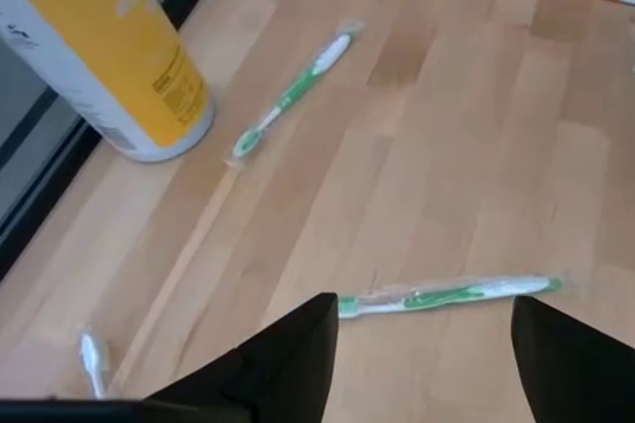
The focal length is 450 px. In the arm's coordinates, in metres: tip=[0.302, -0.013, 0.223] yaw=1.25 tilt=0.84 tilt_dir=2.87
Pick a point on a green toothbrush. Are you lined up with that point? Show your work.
Green toothbrush: pixel (307, 78)
Going straight down, the gripper lands at: (416, 420)
Gap right in the image ≈ -0.099 m
Gap up in the image ≈ 0.319 m
Image right, in the arm's axes = (cos(yaw), sin(yaw)) = (cos(1.25), sin(1.25)) = (0.315, 0.949)
Image up, in the arm's axes = (-sin(yaw), cos(yaw)) = (-0.949, 0.315)
Move = gap right × image right + gap up × image up = -0.099 × (0.315, 0.949) + 0.319 × (-0.949, 0.315) = (-0.334, 0.007) m
Goal = tip + move = (0.302, -0.013) + (-0.334, 0.007) = (-0.032, -0.006) m
Length of the move = √((-0.334)² + 0.007²) = 0.334 m
Lined up (within 0.02 m)? 0.334 ≥ 0.02, so no
